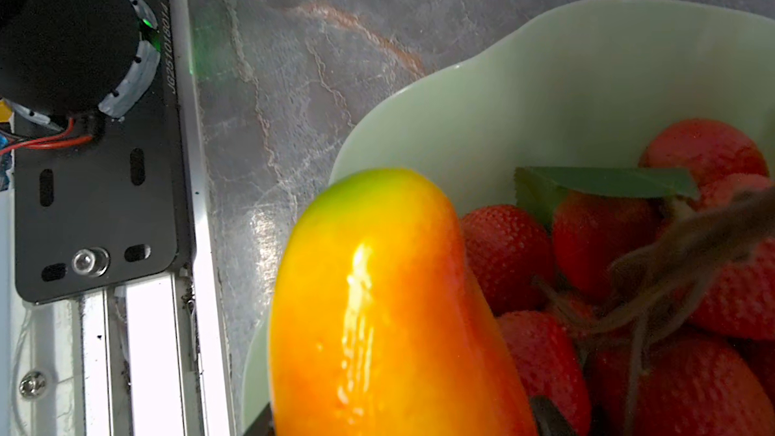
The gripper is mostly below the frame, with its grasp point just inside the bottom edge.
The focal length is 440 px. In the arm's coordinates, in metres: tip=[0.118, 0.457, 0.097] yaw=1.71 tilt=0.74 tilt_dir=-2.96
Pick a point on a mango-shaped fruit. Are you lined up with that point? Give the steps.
Mango-shaped fruit: pixel (397, 396)
Going straight down, the gripper lands at: (406, 428)
Gap right in the image ~ 0.000 m
Gap up in the image ~ 0.011 m
Image right, in the arm's axes = (cos(yaw), sin(yaw)) = (cos(1.71), sin(1.71)) = (-0.139, 0.990)
Image up, in the arm's axes = (-sin(yaw), cos(yaw)) = (-0.990, -0.139)
Move = gap right * image right + gap up * image up = 0.000 * (-0.139, 0.990) + 0.011 * (-0.990, -0.139) = (-0.011, -0.002) m
Target = tip + move = (0.118, 0.457) + (-0.011, -0.002) = (0.107, 0.455) m
Length of the move = sqrt((-0.011)**2 + (-0.002)**2) = 0.011 m
Lined up (within 0.02 m)? 0.011 < 0.02, so yes
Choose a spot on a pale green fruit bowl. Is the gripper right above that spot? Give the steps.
Pale green fruit bowl: pixel (610, 68)
Going straight down, the gripper lands at: (406, 428)
Gap right in the image ~ 0.067 m
Gap up in the image ~ 0.095 m
Image right, in the arm's axes = (cos(yaw), sin(yaw)) = (cos(1.71), sin(1.71)) = (-0.139, 0.990)
Image up, in the arm's axes = (-sin(yaw), cos(yaw)) = (-0.990, -0.139)
Move = gap right * image right + gap up * image up = 0.067 * (-0.139, 0.990) + 0.095 * (-0.990, -0.139) = (-0.103, 0.053) m
Target = tip + move = (0.118, 0.457) + (-0.103, 0.053) = (0.015, 0.510) m
Length of the move = sqrt((-0.103)**2 + 0.053**2) = 0.116 m
Lined up (within 0.02 m)? 0.116 >= 0.02, so no
